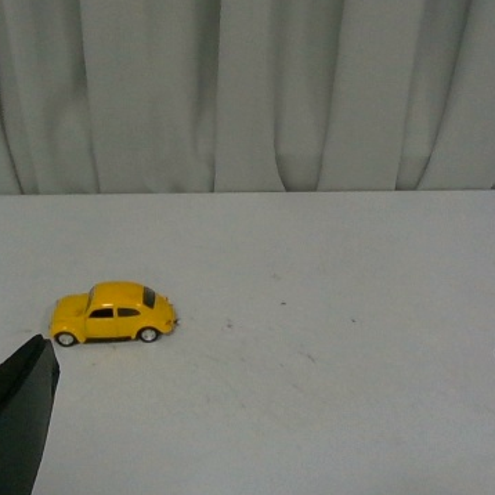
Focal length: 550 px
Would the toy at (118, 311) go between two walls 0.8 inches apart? Nope
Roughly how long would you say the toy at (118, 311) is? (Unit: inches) 3.8
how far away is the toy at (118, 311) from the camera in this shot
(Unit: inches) 17.1
